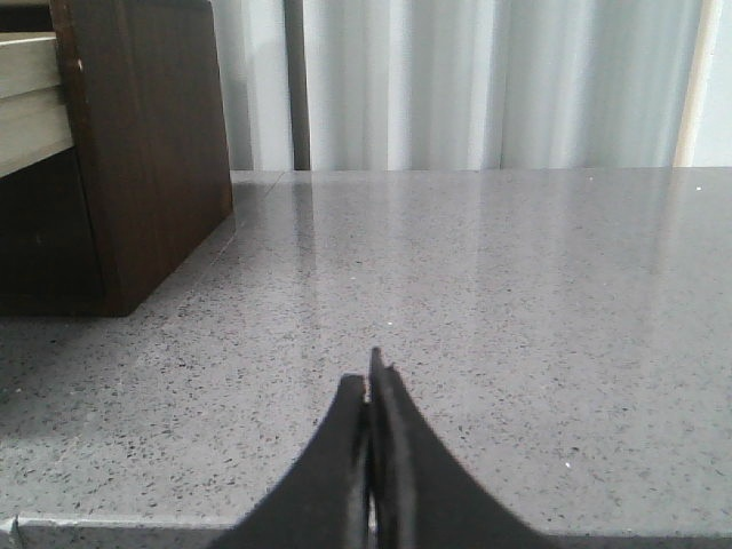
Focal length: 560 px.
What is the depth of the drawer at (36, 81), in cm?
30.6
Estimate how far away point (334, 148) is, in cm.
79.1
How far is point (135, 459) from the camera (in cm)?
25.3
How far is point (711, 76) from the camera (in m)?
0.721
